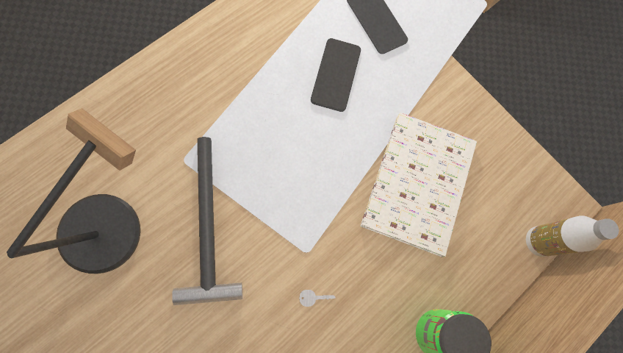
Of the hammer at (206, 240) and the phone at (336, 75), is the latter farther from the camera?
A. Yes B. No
A.
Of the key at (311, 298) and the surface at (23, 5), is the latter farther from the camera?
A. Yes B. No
A.
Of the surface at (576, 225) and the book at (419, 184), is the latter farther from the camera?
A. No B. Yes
B.
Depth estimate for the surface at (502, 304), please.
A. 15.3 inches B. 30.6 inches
B.
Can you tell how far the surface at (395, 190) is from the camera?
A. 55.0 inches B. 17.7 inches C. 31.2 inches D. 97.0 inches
C.
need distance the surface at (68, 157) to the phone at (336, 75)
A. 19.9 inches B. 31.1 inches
A.
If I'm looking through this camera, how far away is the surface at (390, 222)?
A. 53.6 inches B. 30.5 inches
B.
